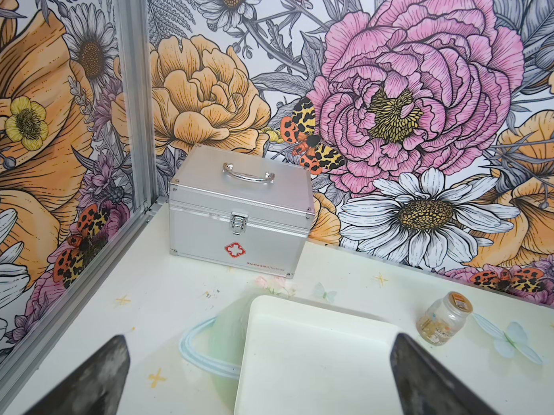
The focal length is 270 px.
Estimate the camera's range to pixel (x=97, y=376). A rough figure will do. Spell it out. Eight centimetres.
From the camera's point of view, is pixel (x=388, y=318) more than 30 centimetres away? Yes.
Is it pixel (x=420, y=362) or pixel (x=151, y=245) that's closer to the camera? Pixel (x=420, y=362).
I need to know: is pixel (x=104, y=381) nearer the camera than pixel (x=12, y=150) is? Yes.
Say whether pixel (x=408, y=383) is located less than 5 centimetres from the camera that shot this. No.
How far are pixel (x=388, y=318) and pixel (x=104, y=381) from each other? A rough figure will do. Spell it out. Fifty-five centimetres.
